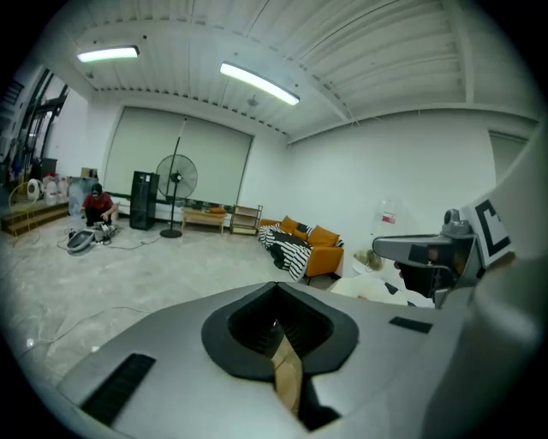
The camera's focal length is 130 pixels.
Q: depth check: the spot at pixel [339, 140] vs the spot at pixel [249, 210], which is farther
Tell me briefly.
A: Looks like the spot at pixel [249, 210].
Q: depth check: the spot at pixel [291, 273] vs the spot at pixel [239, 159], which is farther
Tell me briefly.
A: Looks like the spot at pixel [239, 159].
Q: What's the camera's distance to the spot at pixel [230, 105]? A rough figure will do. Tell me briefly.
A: Roughly 2.2 m from the viewpoint.
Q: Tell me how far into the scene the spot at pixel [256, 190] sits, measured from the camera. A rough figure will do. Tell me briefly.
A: About 3.3 m from the camera.
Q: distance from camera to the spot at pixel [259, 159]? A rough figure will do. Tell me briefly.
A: The spot at pixel [259, 159] sits about 3.1 m away.
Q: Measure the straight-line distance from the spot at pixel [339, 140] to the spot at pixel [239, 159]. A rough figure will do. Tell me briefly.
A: Estimated: 2.3 m.
